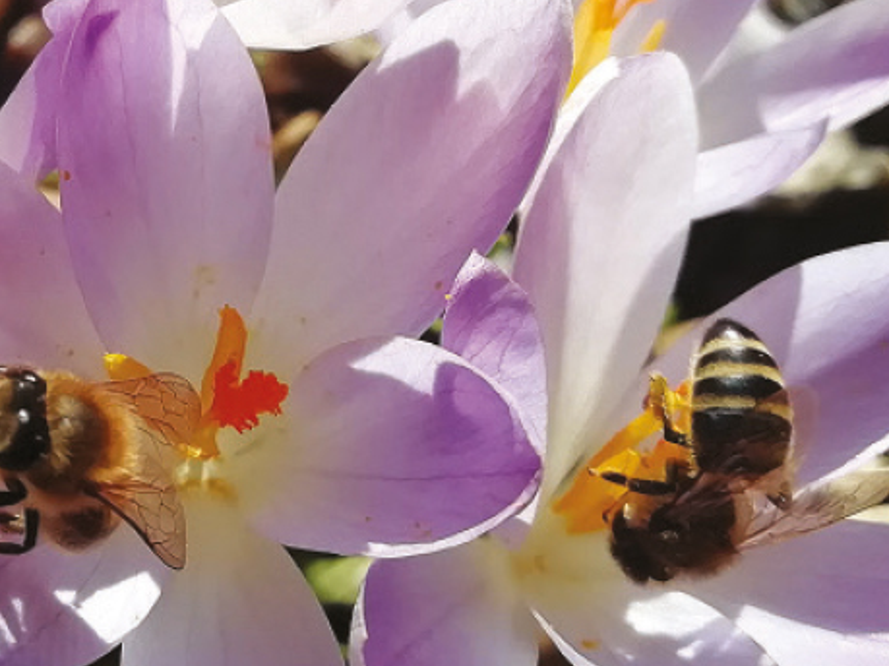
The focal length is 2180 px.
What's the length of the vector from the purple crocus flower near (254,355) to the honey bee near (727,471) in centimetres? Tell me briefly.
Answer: Straight-line distance, the purple crocus flower near (254,355) to the honey bee near (727,471): 2.4 centimeters.
